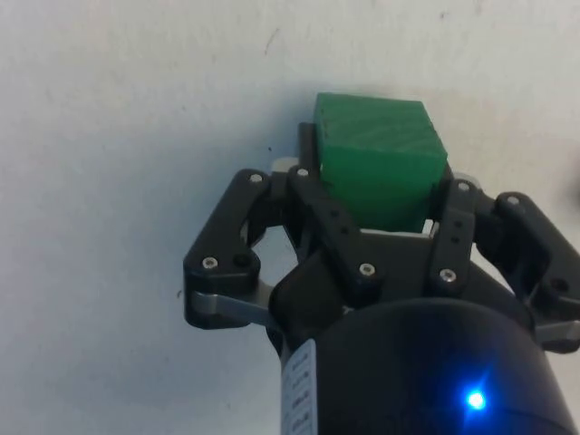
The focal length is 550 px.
**Question:** Compare the depth of the point at (326, 55) and the point at (70, 300); which is closer to the camera?
**Answer:** point at (326, 55)

**Question:** If I'm looking through this camera, how far away is the point at (545, 17), in centimeters? Leave out the unit.
**Answer:** 26.8

**Question:** Camera distance of the point at (187, 24), in centimeters? Leave out the unit.
**Answer:** 26.6

